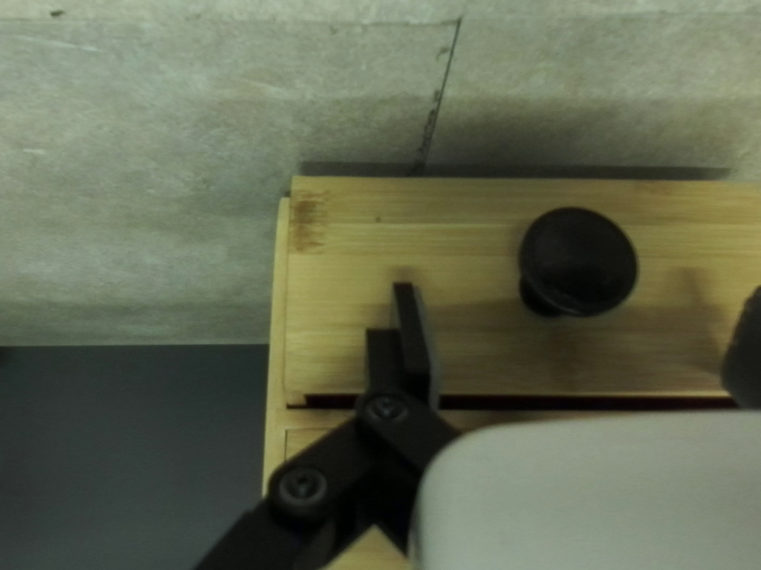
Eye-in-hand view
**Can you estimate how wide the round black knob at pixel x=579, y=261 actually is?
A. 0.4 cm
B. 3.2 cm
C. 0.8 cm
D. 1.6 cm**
B

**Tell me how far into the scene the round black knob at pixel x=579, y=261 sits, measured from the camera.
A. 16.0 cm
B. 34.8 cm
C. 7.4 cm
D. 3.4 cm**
A

